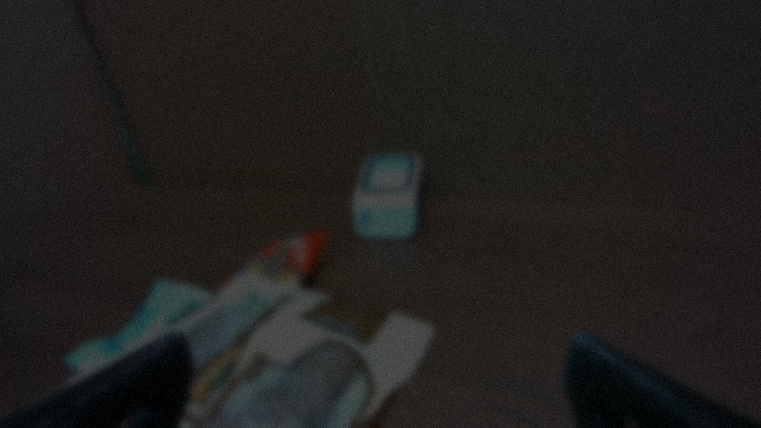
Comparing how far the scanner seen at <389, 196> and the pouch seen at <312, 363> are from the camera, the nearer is the pouch.
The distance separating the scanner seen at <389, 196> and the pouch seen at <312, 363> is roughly 10.6 in.
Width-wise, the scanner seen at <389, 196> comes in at 3.6 in.
